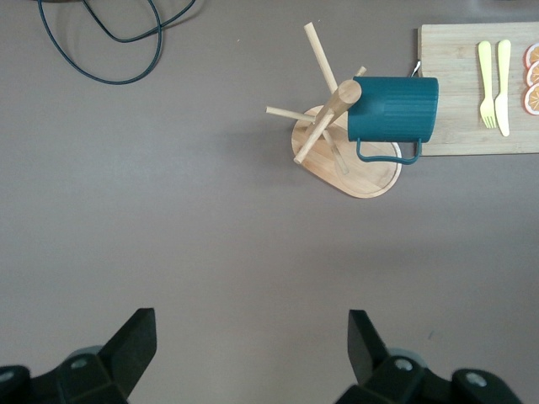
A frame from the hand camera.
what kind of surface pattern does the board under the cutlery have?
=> pale wood grain
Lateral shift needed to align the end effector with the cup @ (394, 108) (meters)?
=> Right 0.15 meters.
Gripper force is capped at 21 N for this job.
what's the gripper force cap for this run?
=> The cap is 21 N.
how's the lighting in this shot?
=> soft and fairly even
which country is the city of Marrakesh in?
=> Morocco
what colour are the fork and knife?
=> They're both pale yellow.
